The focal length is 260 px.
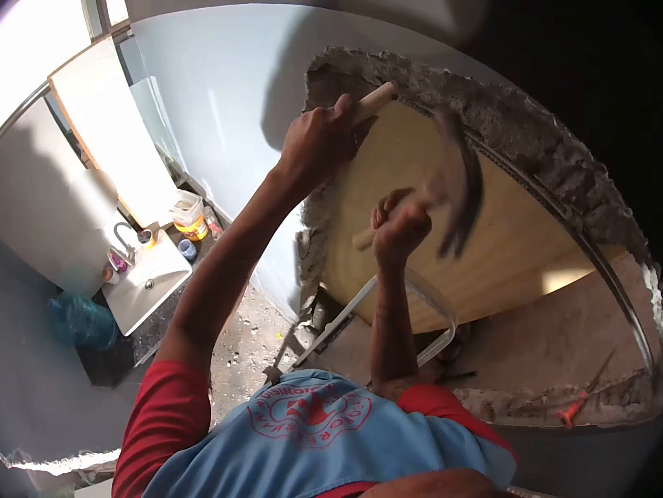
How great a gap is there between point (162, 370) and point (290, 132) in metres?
0.312

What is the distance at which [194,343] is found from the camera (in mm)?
261

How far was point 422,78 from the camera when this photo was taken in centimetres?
24.6

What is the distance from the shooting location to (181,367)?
0.714ft

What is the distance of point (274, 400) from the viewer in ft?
1.047

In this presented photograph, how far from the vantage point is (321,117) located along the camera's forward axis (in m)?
0.257

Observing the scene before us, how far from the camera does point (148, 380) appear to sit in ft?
0.635

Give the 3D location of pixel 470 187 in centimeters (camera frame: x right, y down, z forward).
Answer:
(11.4, -5.1, 18.2)

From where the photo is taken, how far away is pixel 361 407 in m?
0.296

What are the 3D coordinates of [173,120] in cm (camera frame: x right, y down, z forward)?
(-64.9, -55.0, 81.6)

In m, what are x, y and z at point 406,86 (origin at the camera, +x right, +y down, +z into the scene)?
(0.104, -0.219, 0.285)

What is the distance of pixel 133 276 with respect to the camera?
1.106 m

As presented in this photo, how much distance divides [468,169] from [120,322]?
1451 millimetres

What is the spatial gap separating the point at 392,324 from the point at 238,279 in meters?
0.238

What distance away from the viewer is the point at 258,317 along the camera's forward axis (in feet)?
6.398

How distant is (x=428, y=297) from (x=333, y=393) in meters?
0.303

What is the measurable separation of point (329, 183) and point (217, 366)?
1.735m
